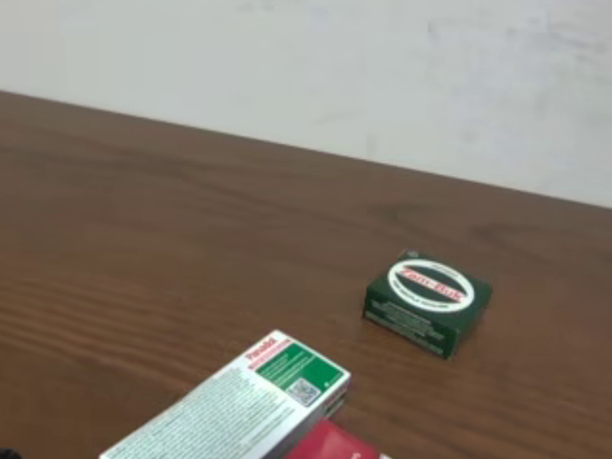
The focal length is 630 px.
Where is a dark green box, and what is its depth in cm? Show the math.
Position in the image: (426, 300)
Edge pixels: (379, 277), (472, 324)
Size in pixels = sqrt((472 - 379)^2 + (324 - 277)^2) = 104 px
Physical size: about 6.4 cm
Depth = focal length * physical size / size in pixels = 630 * 6.4 / 104 = 38.8 cm
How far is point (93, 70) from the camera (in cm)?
63.3
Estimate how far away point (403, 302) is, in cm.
38.2
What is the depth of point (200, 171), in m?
0.56
